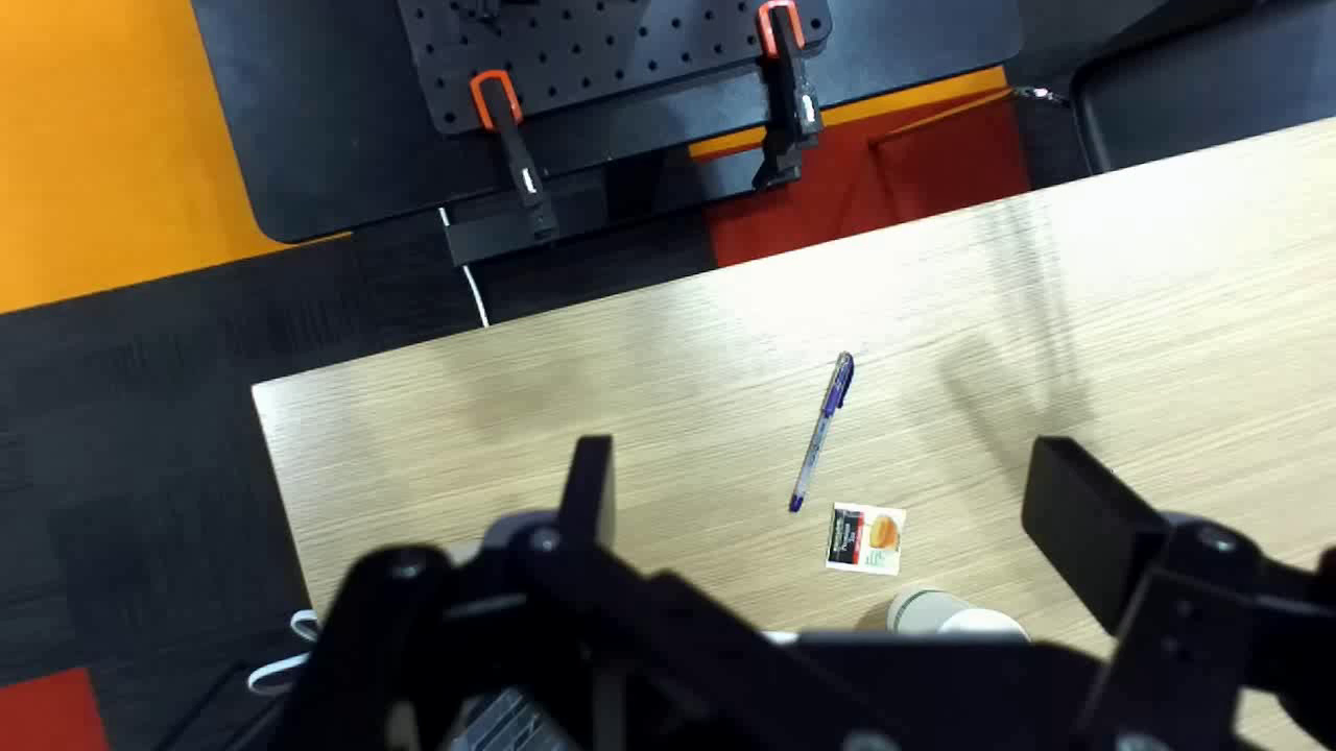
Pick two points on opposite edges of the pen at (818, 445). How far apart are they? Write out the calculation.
Real size ≈ 14.4 cm
Edge pixels: (795, 513), (849, 355)
Size in the image = √((849 - 795)² + (513 - 355)²) = 167 px
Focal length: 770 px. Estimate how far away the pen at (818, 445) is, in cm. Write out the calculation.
Depth = focal length × real size / size in the image = 770 × 14.4 / 167 = 66.4 cm
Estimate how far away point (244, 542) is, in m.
1.353
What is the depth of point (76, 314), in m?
1.309
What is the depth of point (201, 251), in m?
1.302
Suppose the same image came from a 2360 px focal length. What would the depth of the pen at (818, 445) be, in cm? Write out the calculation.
Depth = focal length × real size / size in the image = 2360 × 14.4 / 167 = 203.5 cm
